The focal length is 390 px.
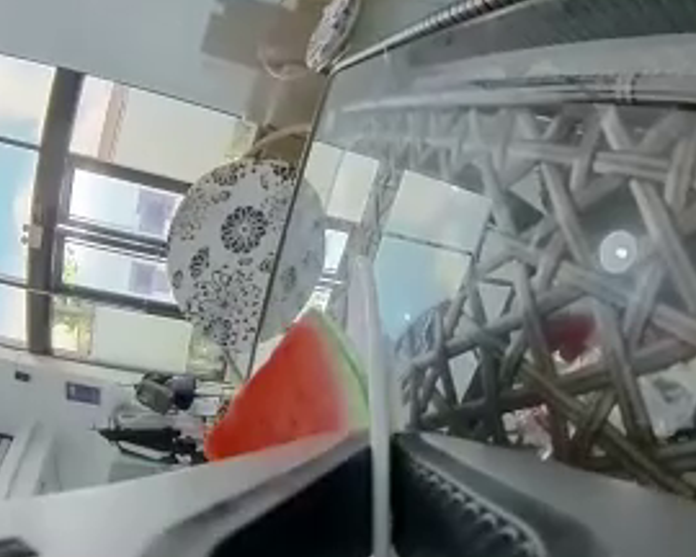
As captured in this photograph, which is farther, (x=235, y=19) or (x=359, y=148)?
(x=235, y=19)

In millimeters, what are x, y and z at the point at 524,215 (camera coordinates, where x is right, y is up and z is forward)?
(69, 24, 142)

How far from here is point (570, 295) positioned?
118 mm

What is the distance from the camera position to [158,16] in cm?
296.2

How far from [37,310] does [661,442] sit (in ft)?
16.870

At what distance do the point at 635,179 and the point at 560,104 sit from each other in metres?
0.048

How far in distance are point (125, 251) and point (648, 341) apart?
14.909 feet

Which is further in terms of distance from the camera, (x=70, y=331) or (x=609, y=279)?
(x=70, y=331)

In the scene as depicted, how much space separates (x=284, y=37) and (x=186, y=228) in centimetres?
286.7

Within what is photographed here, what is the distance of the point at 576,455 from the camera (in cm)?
10.6

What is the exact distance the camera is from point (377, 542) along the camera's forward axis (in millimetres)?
102

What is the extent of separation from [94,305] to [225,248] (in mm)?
4127

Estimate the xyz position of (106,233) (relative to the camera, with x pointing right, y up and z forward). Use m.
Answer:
(-2.526, 0.424, 3.783)

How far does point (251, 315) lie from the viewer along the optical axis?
771mm

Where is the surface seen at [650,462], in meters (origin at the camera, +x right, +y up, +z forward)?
(0.080, -0.052, 0.084)

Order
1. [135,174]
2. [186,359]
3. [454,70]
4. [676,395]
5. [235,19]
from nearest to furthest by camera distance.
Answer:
[676,395]
[454,70]
[235,19]
[135,174]
[186,359]

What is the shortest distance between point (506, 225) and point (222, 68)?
3.933 m

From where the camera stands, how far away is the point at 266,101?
2.980 m

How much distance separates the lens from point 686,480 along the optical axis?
73 mm

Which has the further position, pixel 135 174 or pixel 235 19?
pixel 135 174

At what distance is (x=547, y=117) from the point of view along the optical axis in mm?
133

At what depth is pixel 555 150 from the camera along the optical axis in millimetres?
129

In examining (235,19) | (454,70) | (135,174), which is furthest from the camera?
(135,174)
